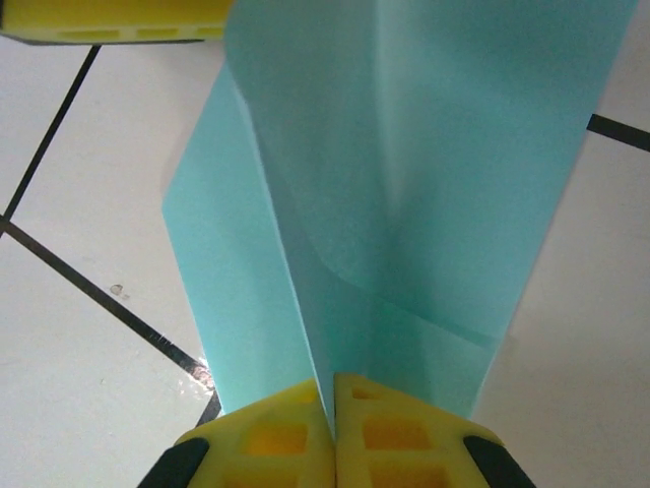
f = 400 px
Q1. how far away is point column 330, row 84 from the camera in this shot
(Unit: millimeters)
A1. Depth: 106 millimetres.

Q2. how far away is the paper near column 406, row 184 from the camera in this shot
(Unit: millimeters)
A2. Depth: 97 millimetres.

Q3. how far away is point column 286, row 398 from the camera in this shot
(Unit: millimeters)
A3. Depth: 79 millimetres.

Q4. how far away is point column 276, row 62 from the camera in this shot
(Unit: millimeters)
A4. Depth: 112 millimetres.

Q5. how far away is point column 477, row 158 from the camera in this shot
(Unit: millimeters)
A5. Depth: 94 millimetres.

Q6. how far away is point column 293, row 352 from the camera in this shot
(Unit: millimeters)
A6. Depth: 102 millimetres.

Q7. How far is point column 608, row 182 from where the picture was taken (millimeters)?
A7. Somewhere near 88 millimetres.

Q8. Please tell me the depth of point column 63, row 452 as seen from the camera. (Unit: millimeters)
A8. I'd estimate 118 millimetres.

